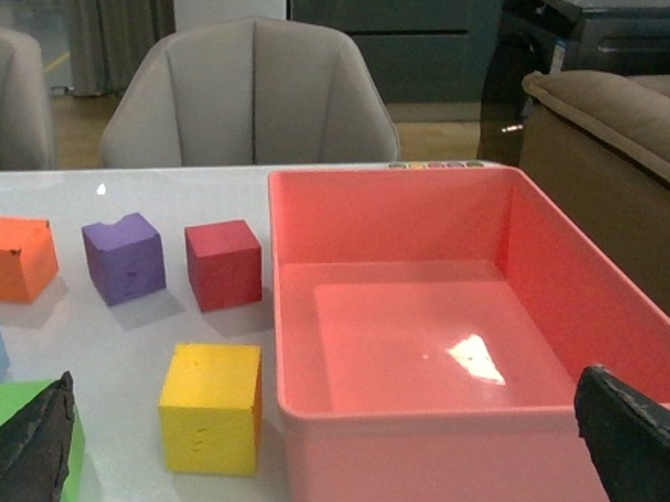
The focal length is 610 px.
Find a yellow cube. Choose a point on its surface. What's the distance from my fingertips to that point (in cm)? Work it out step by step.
Where the fingertips would meet: at (298, 388), depth ≈ 10.0 cm
Yellow cube: at (212, 405), depth ≈ 37.7 cm
Forward = object depth − fingertip depth = 37.7 − 10.0 = 27.7 cm
Right of the fingertips ≈ -3.2 cm
Down from the fingertips ≈ 7.3 cm
Straight-line distance = √(forward² + right² + down²) = √(27.7² + (-3.2)² + 7.3²) = 28.8 cm
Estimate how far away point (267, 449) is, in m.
0.43
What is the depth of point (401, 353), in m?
0.51
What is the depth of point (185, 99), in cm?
103.0
